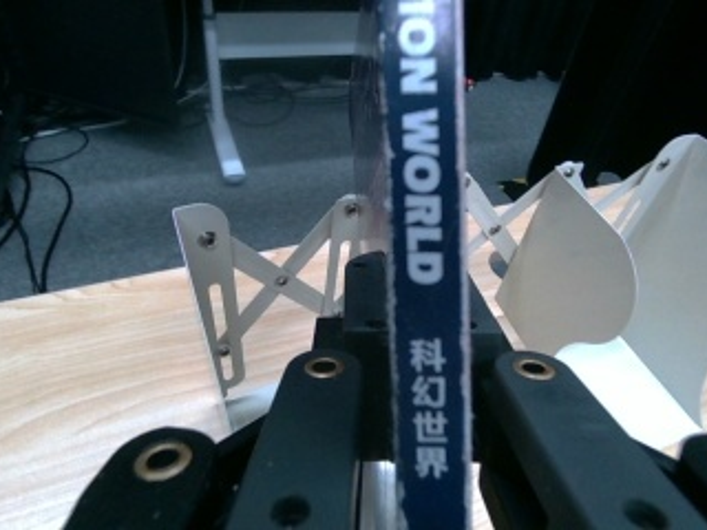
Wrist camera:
[request] Of pixel [562, 171] and pixel [339, 113], which has the smaller depth?
[reply] pixel [562, 171]
[request] Along the viewing direction, how far away is pixel [131, 153]?
[reply] 1.61 m
[request] Estimate the distance between the camera and pixel [162, 67].
[reply] 1.40 m
[request] How much distance lies between pixel [339, 113] and pixel [244, 73], point to point?
[reply] 0.45 m
[request] How far from the camera would you say pixel [244, 73] is?
[reply] 2.03 m
[request] Tell me the distance between pixel [562, 171] and pixel [113, 118].
[reply] 1.82 m
